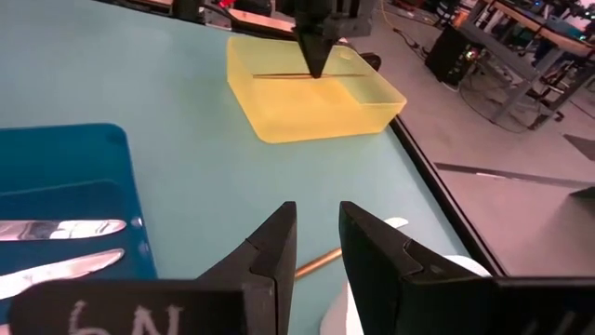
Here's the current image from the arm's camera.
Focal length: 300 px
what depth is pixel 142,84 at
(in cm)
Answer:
42
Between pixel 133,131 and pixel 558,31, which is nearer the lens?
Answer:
pixel 133,131
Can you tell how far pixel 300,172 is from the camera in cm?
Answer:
39
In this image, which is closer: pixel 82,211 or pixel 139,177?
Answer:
pixel 82,211
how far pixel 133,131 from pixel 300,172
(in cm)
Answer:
21
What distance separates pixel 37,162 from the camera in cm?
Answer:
25
